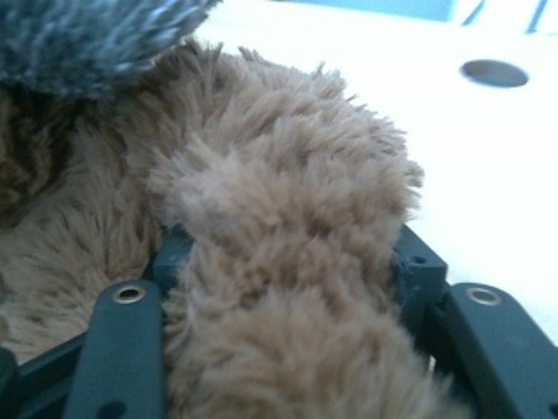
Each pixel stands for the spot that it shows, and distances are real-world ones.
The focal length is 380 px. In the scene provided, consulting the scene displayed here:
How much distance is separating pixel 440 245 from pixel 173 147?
0.484 ft

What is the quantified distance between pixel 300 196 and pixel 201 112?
0.114 feet

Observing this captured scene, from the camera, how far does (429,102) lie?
11.09 inches

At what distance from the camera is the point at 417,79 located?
0.307 meters

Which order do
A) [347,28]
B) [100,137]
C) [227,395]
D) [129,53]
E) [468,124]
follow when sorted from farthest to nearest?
1. [347,28]
2. [468,124]
3. [100,137]
4. [129,53]
5. [227,395]

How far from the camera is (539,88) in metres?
0.291

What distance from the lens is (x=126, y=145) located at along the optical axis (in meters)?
0.100

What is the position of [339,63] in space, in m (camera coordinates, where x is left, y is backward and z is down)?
(-0.051, -0.329, -0.125)

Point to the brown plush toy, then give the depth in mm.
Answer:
(265,201), 80 mm

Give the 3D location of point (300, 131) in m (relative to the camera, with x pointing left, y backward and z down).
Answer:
(-0.005, -0.089, -0.018)

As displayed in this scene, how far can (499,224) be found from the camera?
200 mm

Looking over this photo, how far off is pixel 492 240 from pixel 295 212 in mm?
152

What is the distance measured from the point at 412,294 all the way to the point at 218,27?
39.6cm

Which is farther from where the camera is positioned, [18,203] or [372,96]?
[372,96]

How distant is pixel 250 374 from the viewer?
0.210ft

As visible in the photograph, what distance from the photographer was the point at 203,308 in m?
0.070

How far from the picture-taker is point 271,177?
84 mm
